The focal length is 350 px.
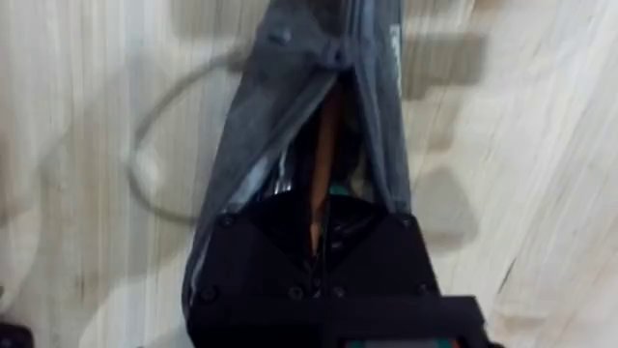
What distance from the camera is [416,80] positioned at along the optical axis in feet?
0.760

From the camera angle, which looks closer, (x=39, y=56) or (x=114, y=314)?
(x=39, y=56)

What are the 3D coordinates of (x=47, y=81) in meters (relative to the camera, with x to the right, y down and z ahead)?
(-0.183, -0.060, 0.243)

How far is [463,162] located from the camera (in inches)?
9.78

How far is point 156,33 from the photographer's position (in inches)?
9.04

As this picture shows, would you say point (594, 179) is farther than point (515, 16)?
Yes

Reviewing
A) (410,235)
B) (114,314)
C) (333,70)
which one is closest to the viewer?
(410,235)

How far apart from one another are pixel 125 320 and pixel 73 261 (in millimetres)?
68

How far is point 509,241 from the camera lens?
0.267 meters

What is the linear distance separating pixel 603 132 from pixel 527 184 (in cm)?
5.7

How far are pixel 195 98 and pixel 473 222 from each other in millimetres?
220

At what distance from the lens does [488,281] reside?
27.9 cm

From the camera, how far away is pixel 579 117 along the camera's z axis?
0.770 feet

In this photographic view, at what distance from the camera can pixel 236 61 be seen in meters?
0.233

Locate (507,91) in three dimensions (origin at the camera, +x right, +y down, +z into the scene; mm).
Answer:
(127, -51, 231)

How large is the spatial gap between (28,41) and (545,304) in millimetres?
425

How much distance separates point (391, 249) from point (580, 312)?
0.843ft

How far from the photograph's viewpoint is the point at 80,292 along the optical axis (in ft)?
0.989

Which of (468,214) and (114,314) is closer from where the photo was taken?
(468,214)

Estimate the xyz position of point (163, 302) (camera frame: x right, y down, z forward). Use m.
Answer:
(-0.127, 0.113, 0.301)

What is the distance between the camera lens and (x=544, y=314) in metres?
0.287

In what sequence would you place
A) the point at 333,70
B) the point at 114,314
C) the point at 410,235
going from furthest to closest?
the point at 114,314
the point at 333,70
the point at 410,235

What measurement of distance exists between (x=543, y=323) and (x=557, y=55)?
0.213 m
